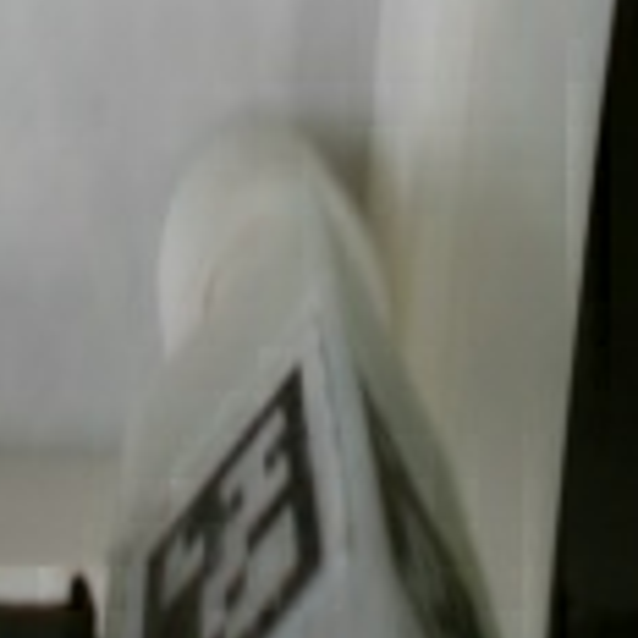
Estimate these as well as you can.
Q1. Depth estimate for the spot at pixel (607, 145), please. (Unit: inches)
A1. 6.3 in.

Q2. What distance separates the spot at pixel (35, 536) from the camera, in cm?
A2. 12.7 cm.

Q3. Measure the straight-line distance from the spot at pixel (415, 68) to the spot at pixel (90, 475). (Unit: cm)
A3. 6.1 cm.

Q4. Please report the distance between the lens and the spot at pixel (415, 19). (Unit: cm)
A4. 12.6 cm.

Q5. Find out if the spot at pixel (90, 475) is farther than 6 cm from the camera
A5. Yes.

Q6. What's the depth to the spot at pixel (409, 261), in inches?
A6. 4.9 in.

